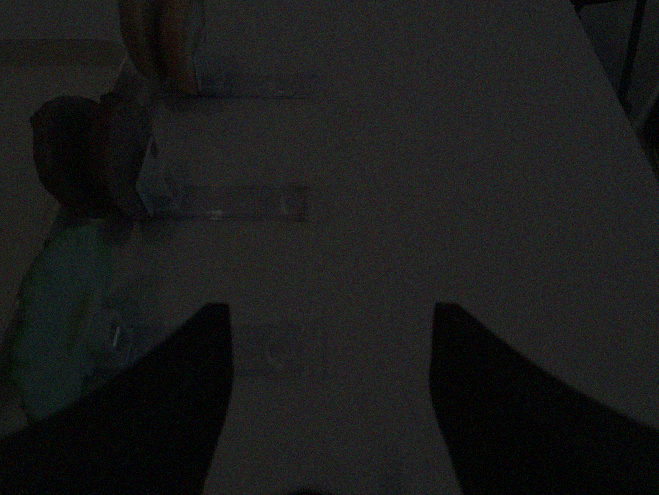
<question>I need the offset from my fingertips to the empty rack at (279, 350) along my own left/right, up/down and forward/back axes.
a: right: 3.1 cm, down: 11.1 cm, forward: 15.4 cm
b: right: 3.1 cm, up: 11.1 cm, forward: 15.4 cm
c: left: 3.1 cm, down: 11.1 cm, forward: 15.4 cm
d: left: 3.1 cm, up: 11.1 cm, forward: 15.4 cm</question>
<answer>c</answer>
